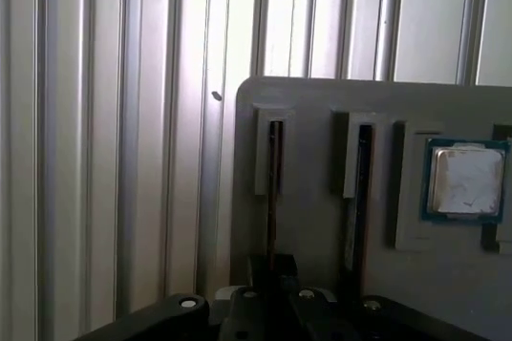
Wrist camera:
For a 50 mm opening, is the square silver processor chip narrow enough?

yes

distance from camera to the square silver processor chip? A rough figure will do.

163 mm

